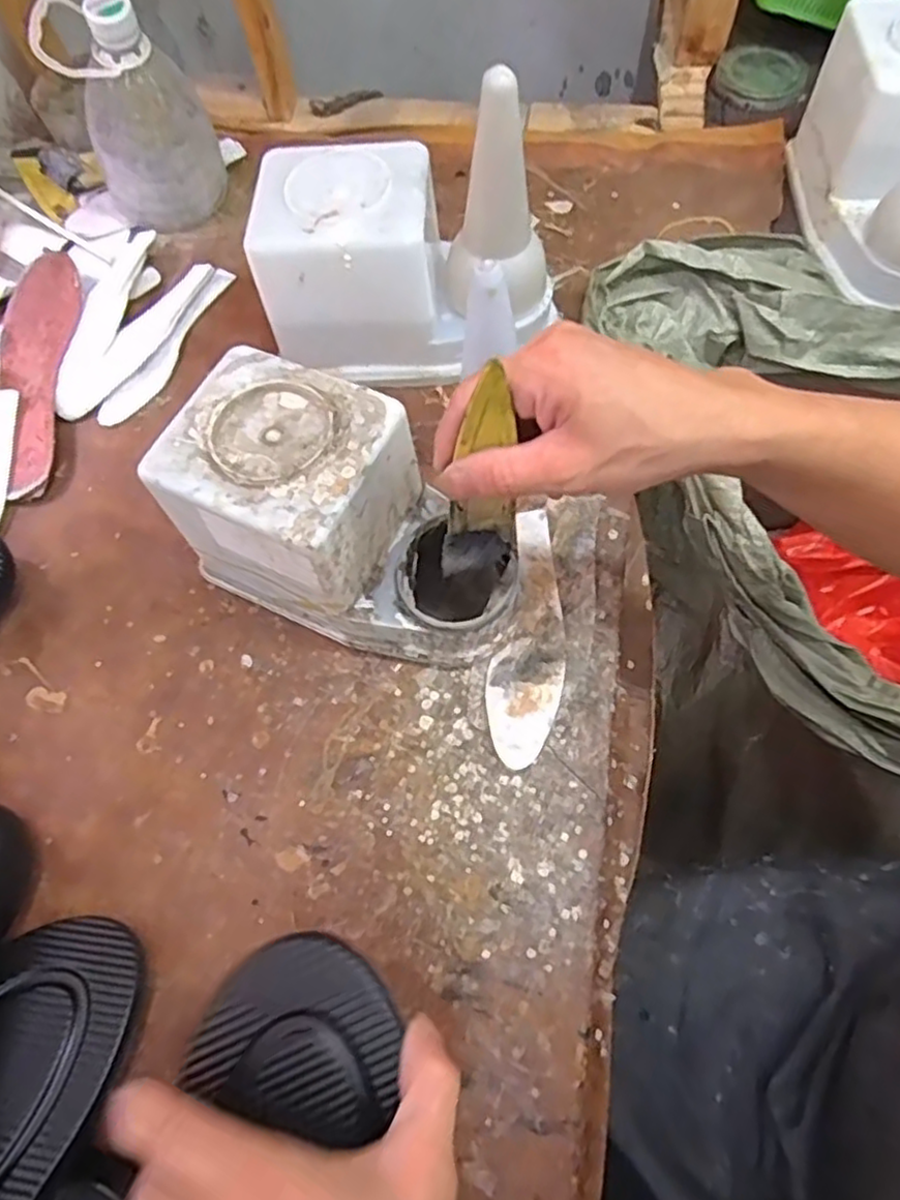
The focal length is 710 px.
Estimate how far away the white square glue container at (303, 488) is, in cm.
40.5
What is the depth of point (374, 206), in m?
0.42
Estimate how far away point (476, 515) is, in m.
0.32
